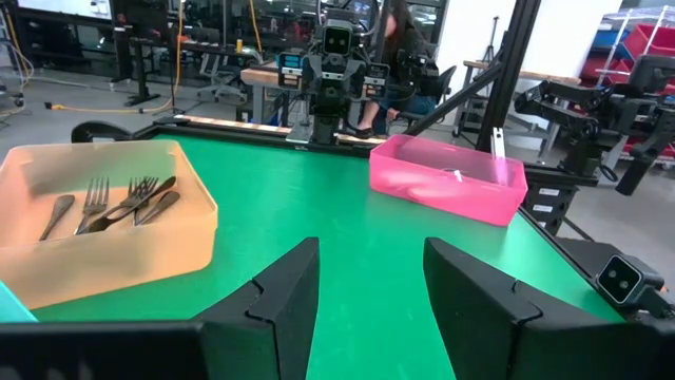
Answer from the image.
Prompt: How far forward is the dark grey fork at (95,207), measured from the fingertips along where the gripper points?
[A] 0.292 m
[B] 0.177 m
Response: [A] 0.292 m

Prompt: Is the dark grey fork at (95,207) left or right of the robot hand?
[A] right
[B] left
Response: [B] left

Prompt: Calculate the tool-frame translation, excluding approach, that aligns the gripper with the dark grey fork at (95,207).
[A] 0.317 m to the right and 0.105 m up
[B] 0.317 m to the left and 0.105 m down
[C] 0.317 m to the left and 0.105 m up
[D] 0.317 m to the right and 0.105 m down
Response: [B] 0.317 m to the left and 0.105 m down

